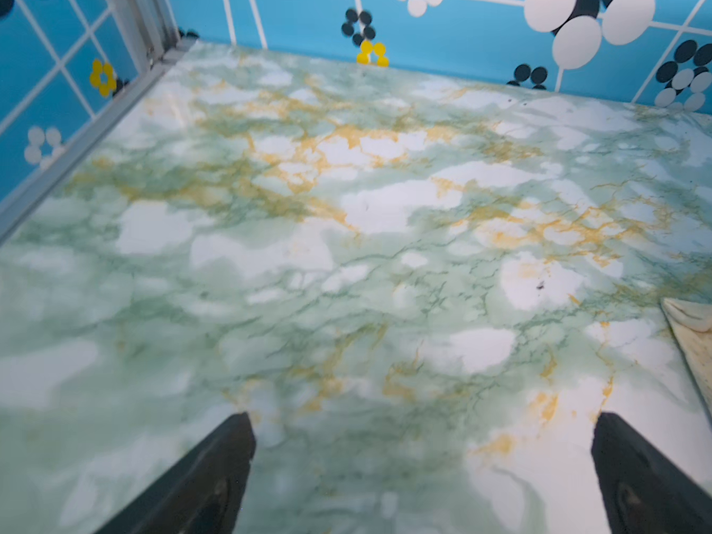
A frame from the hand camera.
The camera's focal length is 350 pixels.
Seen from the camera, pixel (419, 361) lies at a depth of 193 mm.
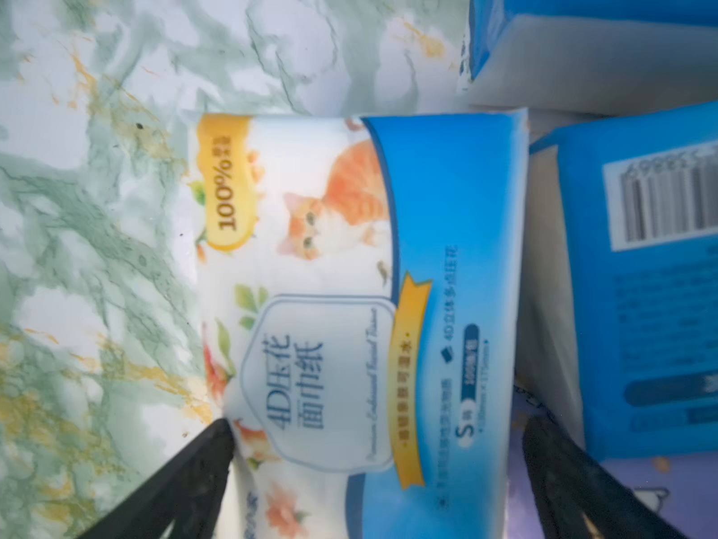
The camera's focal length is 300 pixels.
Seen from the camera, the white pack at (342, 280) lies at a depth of 76 mm.
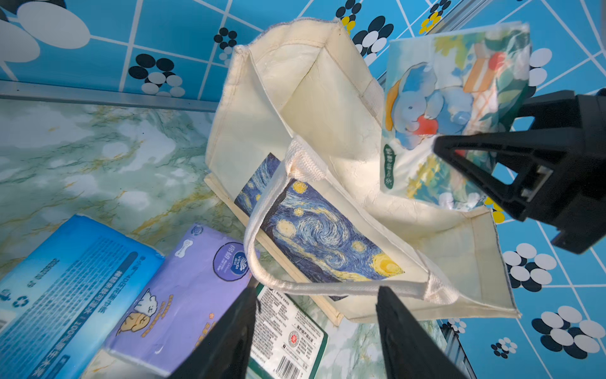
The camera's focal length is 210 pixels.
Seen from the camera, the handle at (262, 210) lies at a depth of 190 mm.
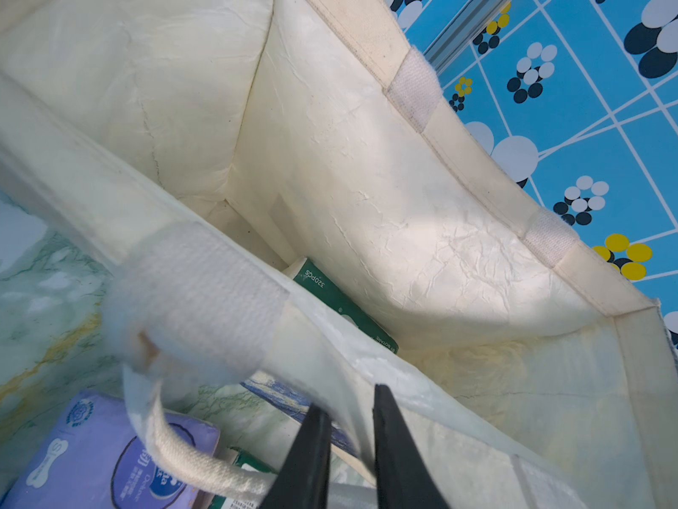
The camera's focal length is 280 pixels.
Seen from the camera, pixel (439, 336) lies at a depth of 304 mm.
